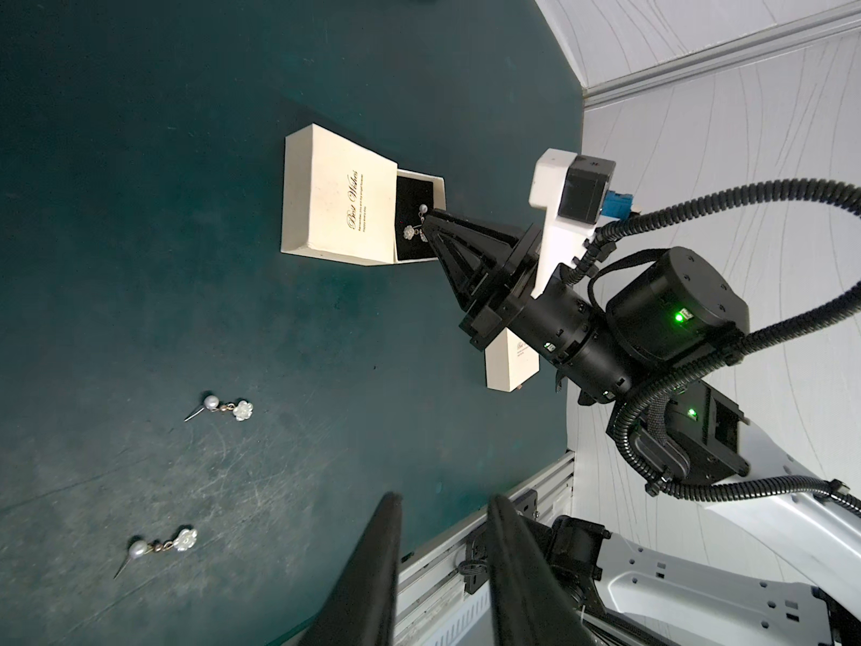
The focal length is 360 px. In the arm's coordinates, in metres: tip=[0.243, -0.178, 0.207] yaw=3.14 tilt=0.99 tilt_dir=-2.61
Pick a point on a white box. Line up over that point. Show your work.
White box: at (511, 359)
Going straight down, the gripper lands at: (184, 398)
Offset right in the image ≈ 0.339 m
Offset up in the image ≈ -0.017 m, after correcting for the viewing angle (in raw pixels, the point is above the landing spot)
Image right, in the arm's axes = (cos(yaw), sin(yaw)) = (cos(3.14), sin(3.14)) = (-1.000, 0.002)
Image up, in the arm's axes = (-sin(yaw), cos(yaw)) = (-0.002, -1.000)
Move = offset right × image right + offset up × image up = 0.339 × (-1.000, 0.002) + (-0.017) × (-0.002, -1.000) = (-0.339, 0.018) m
Goal = tip + move = (0.243, -0.178) + (-0.339, 0.018) = (-0.096, -0.160) m
Length of the move = √((-0.339)² + 0.018²) = 0.339 m
Lined up already (within 0.02 m)? 0.339 ≥ 0.02, so no
